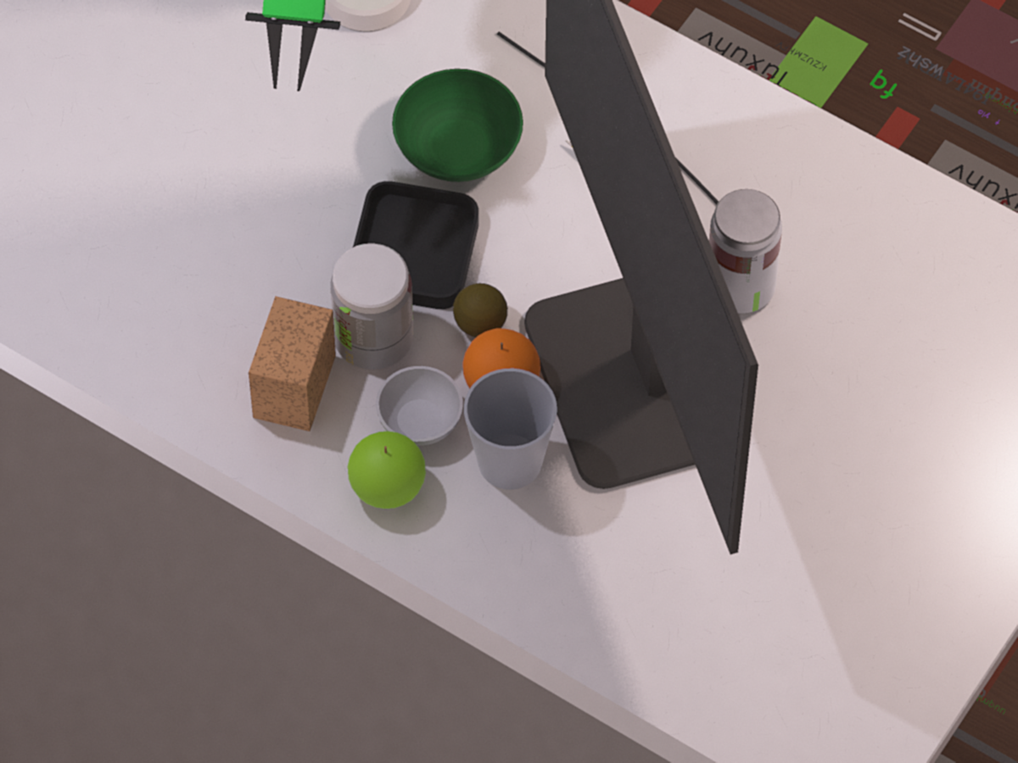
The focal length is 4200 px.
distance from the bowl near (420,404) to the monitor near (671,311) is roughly 0.37 m
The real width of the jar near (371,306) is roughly 0.08 m.
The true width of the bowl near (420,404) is 0.08 m.
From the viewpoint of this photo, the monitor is 3.84 m away.
